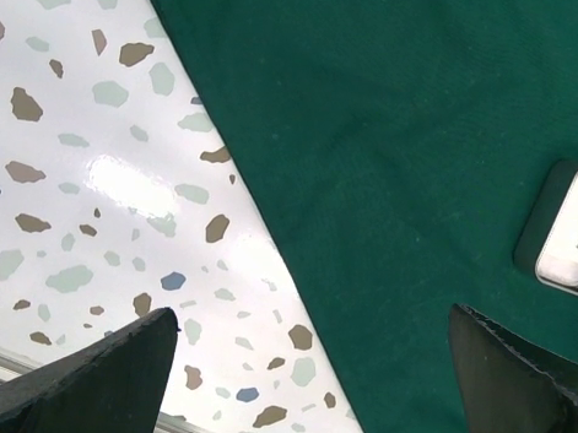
With respect to the gripper tips, the lateral displacement of the cloth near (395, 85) is 4.6 centimeters right.
The cloth sits 30.5 centimeters from the camera.
